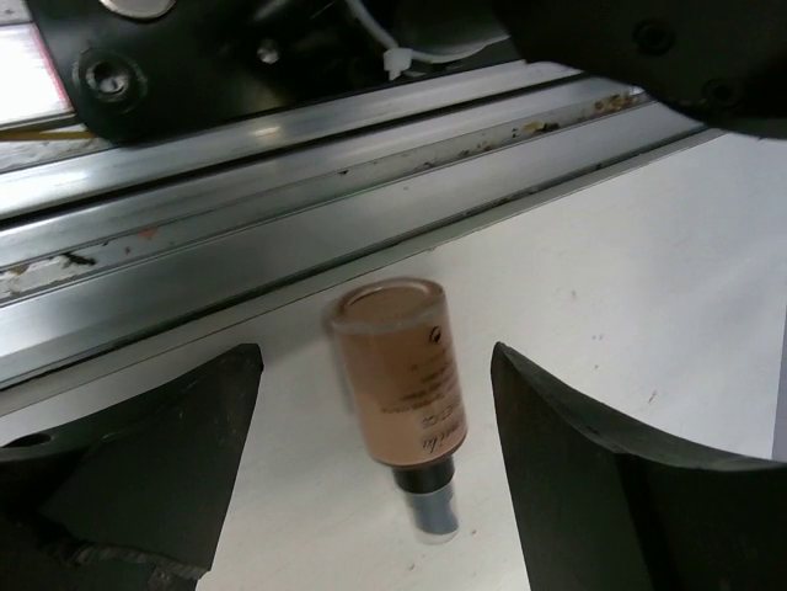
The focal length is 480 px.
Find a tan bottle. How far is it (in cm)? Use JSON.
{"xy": [400, 394], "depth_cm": 14.3}
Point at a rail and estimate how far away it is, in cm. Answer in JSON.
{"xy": [247, 235], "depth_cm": 14.8}
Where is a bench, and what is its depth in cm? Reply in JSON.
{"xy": [640, 235], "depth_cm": 23.6}
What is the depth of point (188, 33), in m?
0.118
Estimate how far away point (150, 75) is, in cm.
11.6
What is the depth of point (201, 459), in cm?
10.6
